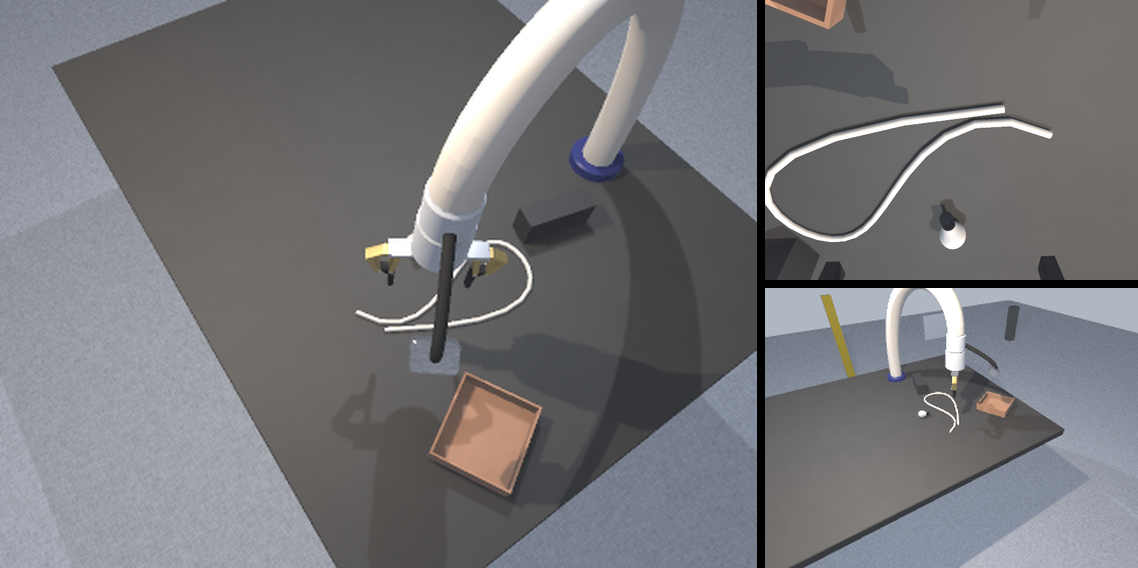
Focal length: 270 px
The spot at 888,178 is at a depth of 25.9 cm.
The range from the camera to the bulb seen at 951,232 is 27.6 cm.
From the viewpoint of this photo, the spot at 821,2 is 16.7 cm away.
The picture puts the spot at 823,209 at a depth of 28.1 cm.
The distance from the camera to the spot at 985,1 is 17.4 cm.
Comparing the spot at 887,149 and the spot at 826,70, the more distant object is the spot at 887,149.
